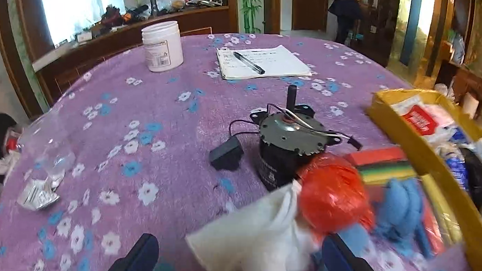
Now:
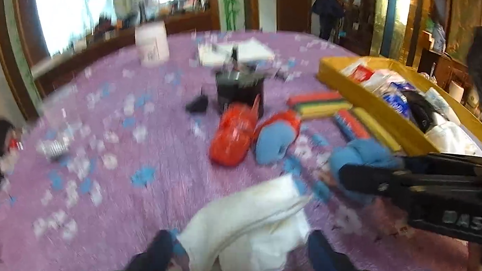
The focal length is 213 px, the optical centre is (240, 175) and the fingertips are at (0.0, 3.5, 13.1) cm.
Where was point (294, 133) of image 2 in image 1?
[366, 234]
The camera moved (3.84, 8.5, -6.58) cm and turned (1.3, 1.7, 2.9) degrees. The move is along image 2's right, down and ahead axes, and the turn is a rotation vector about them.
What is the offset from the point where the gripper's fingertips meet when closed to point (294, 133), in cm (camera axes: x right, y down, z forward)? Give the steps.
In image 1: (366, 234)
Lens distortion: too large to triangulate
Estimated depth ≈ 20.2 cm
Right of the camera ≈ 5.3 cm
Down from the camera ≈ -4.1 cm
From the fingertips = (right, down, depth) - fingertips = (5.3, -4.1, 20.2) - (0.0, 3.5, 13.1) = (5.3, -7.6, 7.1) cm
Between the fingers? no
